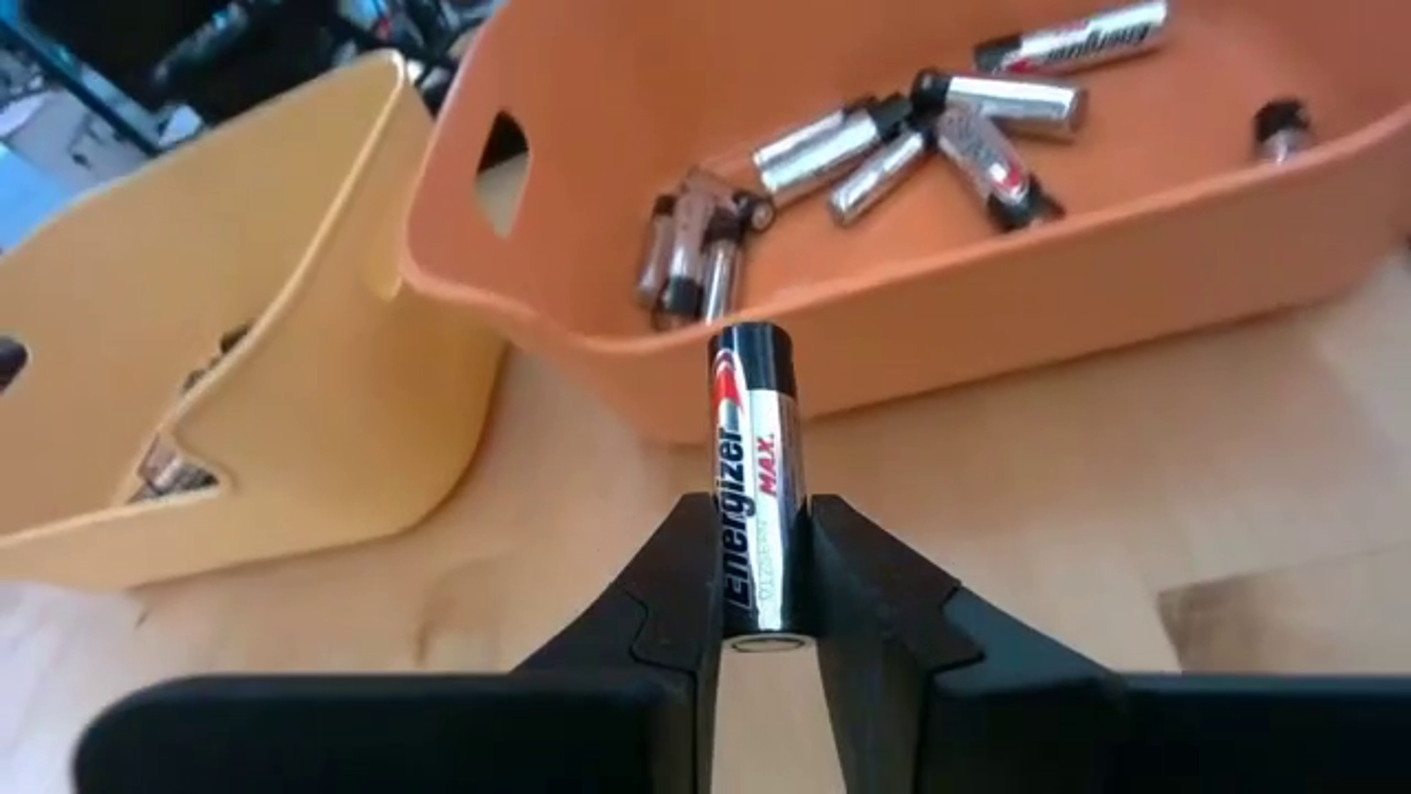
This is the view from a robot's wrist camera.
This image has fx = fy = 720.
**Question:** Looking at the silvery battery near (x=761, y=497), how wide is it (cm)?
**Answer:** 1.2 cm

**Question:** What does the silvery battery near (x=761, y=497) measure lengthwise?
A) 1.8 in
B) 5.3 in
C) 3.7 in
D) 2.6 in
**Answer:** A) 1.8 in

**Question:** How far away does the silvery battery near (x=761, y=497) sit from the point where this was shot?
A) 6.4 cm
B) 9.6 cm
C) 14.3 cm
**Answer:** B) 9.6 cm

